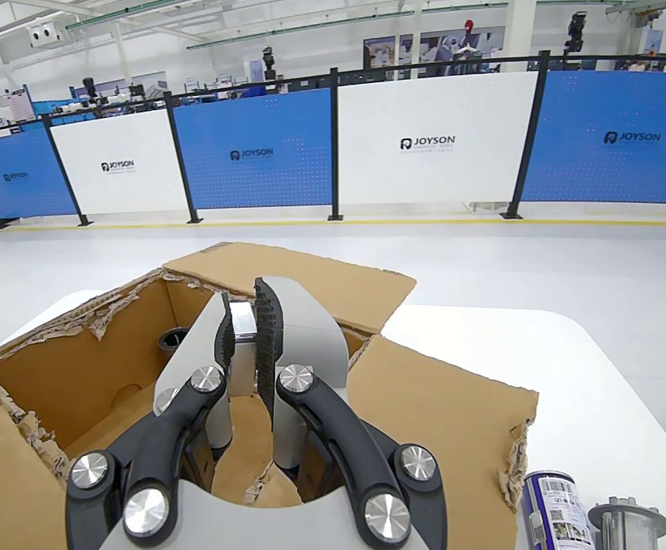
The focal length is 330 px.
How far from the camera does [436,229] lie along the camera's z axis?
110.16 inches

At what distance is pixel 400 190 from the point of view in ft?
9.807

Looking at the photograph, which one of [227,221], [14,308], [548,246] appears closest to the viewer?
[14,308]

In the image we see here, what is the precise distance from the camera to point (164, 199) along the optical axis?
10.391 ft

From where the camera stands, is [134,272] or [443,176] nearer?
[134,272]

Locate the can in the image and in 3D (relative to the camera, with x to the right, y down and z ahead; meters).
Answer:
[562, 542], at (0.178, 0.204, 0.255)

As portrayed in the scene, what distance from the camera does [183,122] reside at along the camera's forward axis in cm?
282.8

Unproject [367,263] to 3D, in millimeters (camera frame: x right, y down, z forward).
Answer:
(198, -68, 2305)

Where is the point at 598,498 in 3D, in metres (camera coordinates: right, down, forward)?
(0.258, 0.215, 0.327)

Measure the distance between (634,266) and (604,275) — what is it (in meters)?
0.267

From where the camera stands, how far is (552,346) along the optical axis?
0.530m

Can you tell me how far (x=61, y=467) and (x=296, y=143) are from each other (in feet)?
9.698

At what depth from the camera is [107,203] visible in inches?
126.81

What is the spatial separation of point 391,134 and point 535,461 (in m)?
2.767

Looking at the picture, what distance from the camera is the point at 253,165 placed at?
2.965 m

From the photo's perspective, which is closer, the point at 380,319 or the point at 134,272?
the point at 380,319

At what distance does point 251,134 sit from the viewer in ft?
9.349

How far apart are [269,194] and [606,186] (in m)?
2.775
